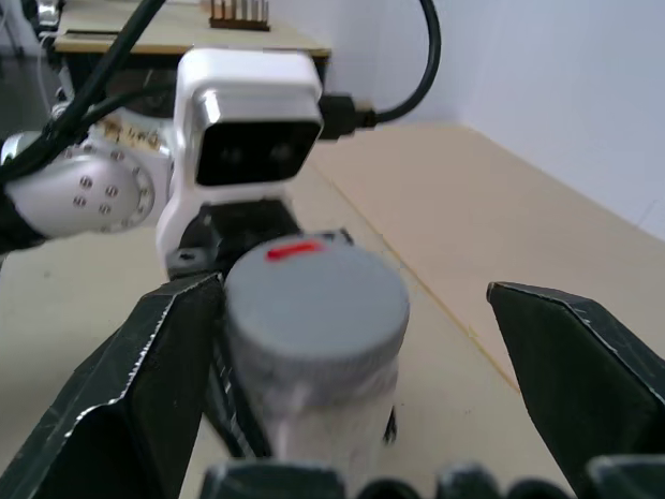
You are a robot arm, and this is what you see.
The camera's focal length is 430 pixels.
the spot at pixel (241,272) vs the spot at pixel (567,351) farther: spot at pixel (241,272)
closer one (the spot at pixel (577,387), the spot at pixel (232,243)): spot at pixel (577,387)
deeper of the spot at pixel (278,268) and the spot at pixel (306,97): spot at pixel (306,97)
direct distance the spot at pixel (232,243)–the spot at pixel (577,387) (meters): 0.12
sensor-to-spot at pixel (536,176) distance (meters): 0.72
